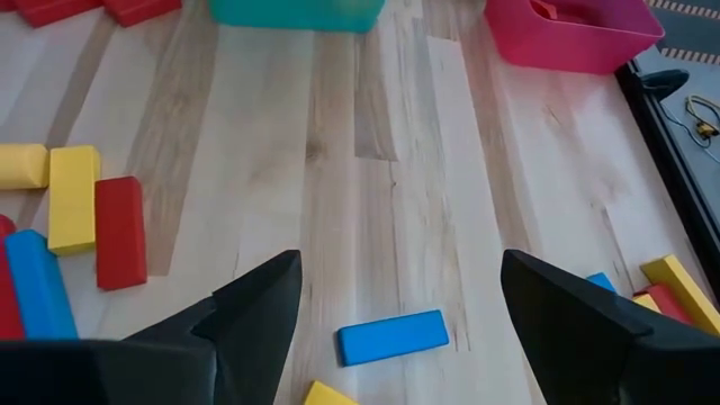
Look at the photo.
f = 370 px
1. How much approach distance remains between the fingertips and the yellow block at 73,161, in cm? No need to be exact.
The yellow block at 73,161: 15 centimetres.
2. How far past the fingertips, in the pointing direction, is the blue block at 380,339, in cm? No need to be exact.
10 centimetres forward.
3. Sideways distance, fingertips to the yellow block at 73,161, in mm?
I'd say 211 millimetres left.
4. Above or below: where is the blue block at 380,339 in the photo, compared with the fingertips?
The blue block at 380,339 appears below the fingertips in the photo.
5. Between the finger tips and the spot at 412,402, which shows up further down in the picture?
In the picture, the spot at 412,402 appears further down.
